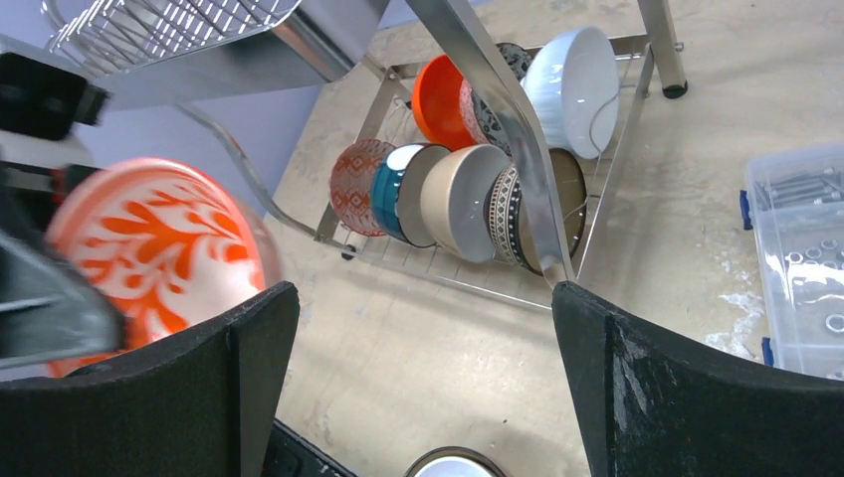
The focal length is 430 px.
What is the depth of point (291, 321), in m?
0.141
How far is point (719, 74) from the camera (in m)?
0.431
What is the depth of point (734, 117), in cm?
40.6
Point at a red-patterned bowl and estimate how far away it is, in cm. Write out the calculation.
Position in the image: (361, 158)
Edge pixels: (353, 231), (365, 139)
Apparent size = sqrt((365 - 353)^2 + (231 - 139)^2) = 93 px
Actual size: about 10.9 cm
Depth = focal length * actual size / apparent size = 430 * 10.9 / 93 = 50.4 cm
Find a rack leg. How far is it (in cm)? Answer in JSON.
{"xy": [669, 77], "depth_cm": 42.8}
